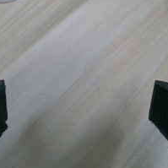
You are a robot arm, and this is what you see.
Who's farther from the camera here, pixel (142, 112) or pixel (126, 22)?
Answer: pixel (126, 22)
how far apart pixel (126, 22) and pixel (145, 123)
[m] Number only.
Answer: 0.085
please estimate depth for pixel (137, 42)
[m] Number only.
Answer: 0.153
